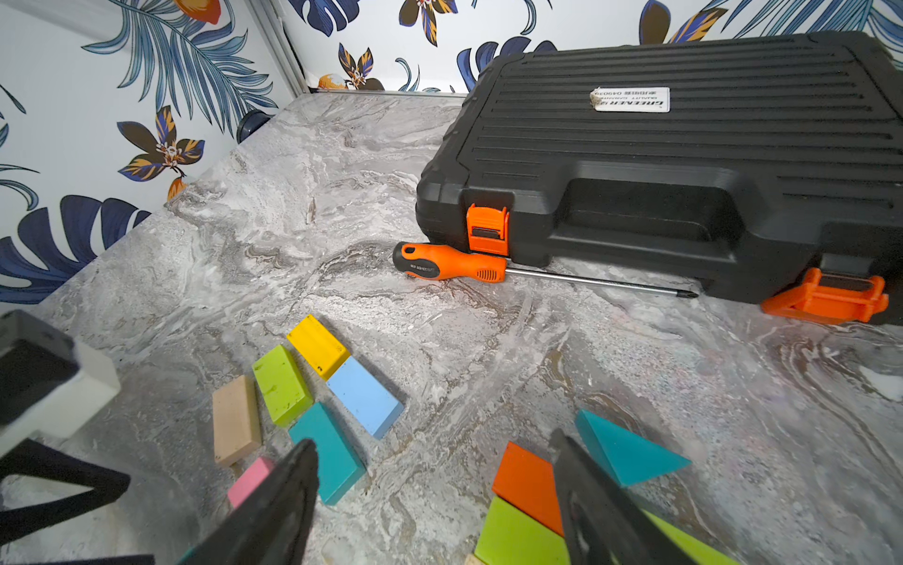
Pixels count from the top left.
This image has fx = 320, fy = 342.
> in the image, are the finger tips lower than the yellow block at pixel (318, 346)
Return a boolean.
True
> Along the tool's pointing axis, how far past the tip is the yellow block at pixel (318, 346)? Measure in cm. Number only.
16.1
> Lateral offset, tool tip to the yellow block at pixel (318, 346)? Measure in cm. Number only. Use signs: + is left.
10.8
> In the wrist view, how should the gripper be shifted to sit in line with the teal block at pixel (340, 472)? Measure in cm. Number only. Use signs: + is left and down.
[6.7, 12.0]
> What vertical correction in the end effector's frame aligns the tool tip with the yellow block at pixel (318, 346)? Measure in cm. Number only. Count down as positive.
8.9
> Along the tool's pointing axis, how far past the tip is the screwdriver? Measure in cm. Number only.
20.4
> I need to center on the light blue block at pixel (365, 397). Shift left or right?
left
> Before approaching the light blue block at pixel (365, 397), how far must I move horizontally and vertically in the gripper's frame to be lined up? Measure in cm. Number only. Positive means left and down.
[5.7, 9.8]
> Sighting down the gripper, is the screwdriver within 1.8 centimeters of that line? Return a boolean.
False
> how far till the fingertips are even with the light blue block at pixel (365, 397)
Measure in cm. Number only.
11.6
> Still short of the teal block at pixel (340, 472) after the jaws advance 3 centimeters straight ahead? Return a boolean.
True
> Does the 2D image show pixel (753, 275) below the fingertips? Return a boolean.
False
